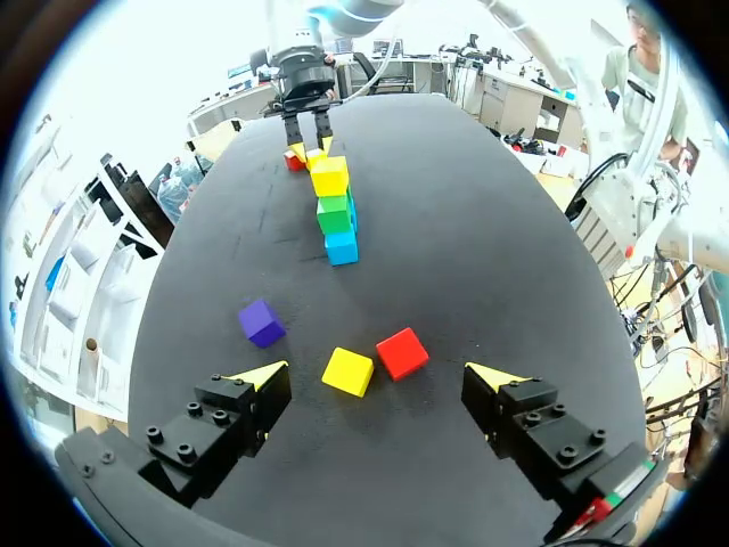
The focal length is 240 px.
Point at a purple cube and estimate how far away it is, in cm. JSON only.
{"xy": [262, 325], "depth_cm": 19.5}
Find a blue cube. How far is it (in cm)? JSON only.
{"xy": [340, 245], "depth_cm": 23.7}
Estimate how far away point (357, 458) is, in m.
0.156
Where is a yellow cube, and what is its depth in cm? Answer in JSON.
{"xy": [347, 373], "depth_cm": 17.1}
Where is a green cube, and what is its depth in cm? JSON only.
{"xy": [333, 210], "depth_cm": 22.0}
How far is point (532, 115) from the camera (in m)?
1.344
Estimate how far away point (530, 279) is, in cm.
23.3
